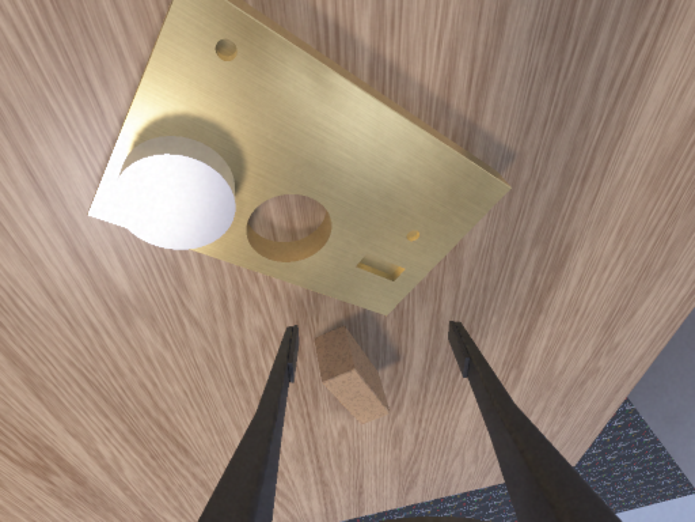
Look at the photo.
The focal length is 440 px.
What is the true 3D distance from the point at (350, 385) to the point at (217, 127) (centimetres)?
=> 20.1
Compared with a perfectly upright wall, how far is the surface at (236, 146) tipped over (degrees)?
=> 90
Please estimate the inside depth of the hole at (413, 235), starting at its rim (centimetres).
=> 0.3
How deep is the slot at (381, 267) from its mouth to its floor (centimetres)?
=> 0.6
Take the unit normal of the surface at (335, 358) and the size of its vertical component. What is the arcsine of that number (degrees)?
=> 0
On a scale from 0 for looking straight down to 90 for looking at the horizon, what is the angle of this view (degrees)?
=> 44
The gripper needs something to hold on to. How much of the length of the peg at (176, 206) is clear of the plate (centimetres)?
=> 1.7
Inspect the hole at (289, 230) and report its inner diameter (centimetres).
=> 4.7
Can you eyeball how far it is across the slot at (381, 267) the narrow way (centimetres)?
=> 1.2
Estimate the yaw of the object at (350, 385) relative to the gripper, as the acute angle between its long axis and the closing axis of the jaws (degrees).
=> 68
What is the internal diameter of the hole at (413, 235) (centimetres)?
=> 0.8
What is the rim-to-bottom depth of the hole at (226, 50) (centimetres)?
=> 0.6
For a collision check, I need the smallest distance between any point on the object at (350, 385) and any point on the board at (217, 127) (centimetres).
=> 3.5
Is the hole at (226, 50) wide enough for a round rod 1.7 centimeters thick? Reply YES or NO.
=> NO
